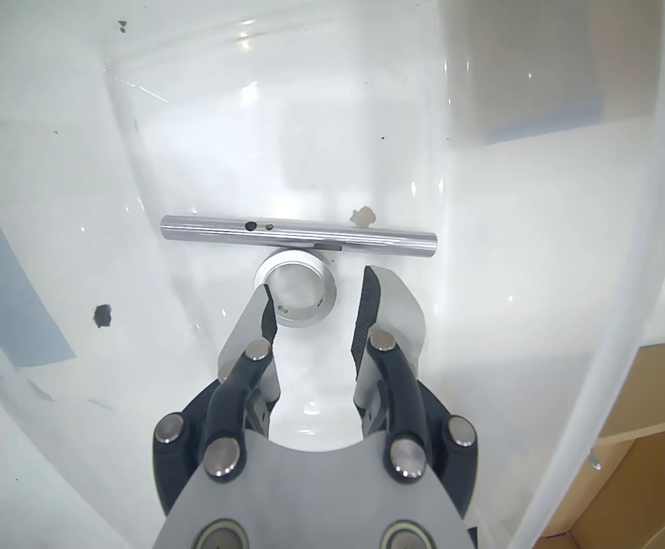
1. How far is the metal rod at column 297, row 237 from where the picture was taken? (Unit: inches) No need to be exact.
6 inches.
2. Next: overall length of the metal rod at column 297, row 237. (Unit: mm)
165 millimetres.
